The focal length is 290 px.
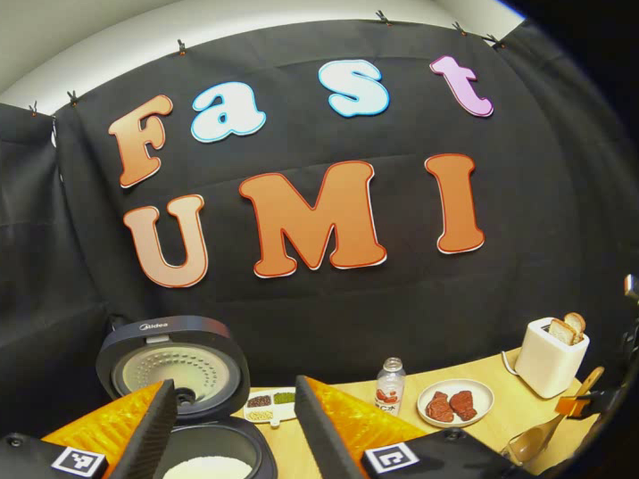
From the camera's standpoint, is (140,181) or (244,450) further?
(140,181)

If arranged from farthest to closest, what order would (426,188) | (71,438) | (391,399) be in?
(426,188)
(391,399)
(71,438)

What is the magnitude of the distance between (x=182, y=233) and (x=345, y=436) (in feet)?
2.702

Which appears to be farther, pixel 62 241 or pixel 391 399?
pixel 62 241

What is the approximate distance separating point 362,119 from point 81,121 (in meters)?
1.080

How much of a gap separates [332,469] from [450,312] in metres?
0.750

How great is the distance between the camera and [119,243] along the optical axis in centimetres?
83.8

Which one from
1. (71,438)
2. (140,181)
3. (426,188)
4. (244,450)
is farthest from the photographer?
(140,181)

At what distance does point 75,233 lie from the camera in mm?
787

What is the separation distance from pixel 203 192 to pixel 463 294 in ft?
2.615

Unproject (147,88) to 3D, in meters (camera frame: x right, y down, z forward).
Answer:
(-0.554, -0.651, 0.762)

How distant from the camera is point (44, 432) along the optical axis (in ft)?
1.089

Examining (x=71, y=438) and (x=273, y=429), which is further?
(x=273, y=429)

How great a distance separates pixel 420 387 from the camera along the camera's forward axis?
65.0 centimetres

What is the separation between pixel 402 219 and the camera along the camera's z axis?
0.717 metres

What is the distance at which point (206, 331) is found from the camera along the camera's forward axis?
316mm

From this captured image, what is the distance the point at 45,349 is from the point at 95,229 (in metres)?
0.544

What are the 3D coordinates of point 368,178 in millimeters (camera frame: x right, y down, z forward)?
(130, -173, 710)

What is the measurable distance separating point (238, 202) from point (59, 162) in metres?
0.860

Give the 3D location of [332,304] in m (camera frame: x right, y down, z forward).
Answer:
(0.040, 0.194, 0.749)

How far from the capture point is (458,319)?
0.706 meters

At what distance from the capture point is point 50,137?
73.7 centimetres

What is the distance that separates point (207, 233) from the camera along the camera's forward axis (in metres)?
0.771
